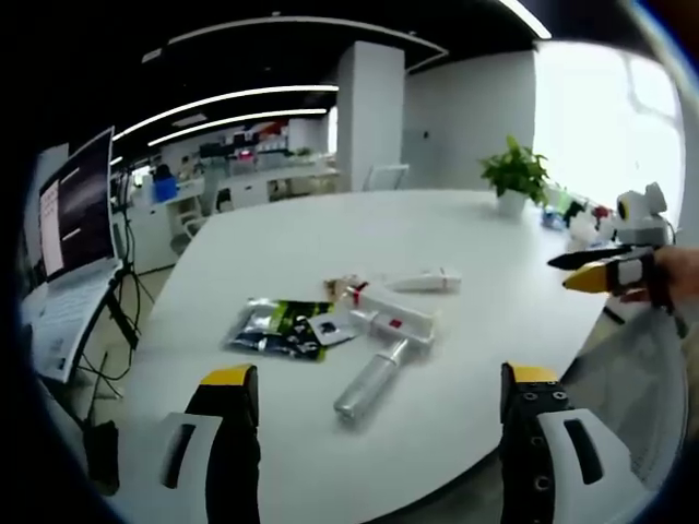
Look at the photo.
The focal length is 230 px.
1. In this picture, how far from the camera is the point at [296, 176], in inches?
Approximately 89.6in.
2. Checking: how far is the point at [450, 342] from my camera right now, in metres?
Approximately 0.303m.
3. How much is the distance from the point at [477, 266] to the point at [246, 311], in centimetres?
Approximately 48.9cm.
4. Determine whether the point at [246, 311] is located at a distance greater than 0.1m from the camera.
Yes.
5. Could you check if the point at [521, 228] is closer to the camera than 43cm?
No.
